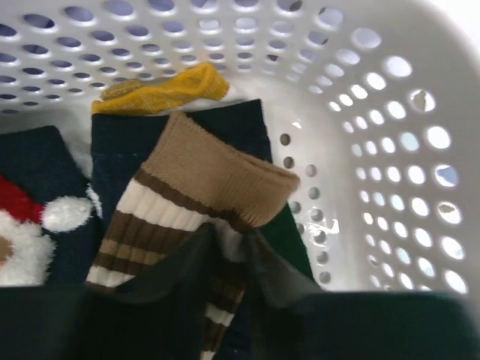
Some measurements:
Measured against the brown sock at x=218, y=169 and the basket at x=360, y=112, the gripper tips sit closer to the brown sock.
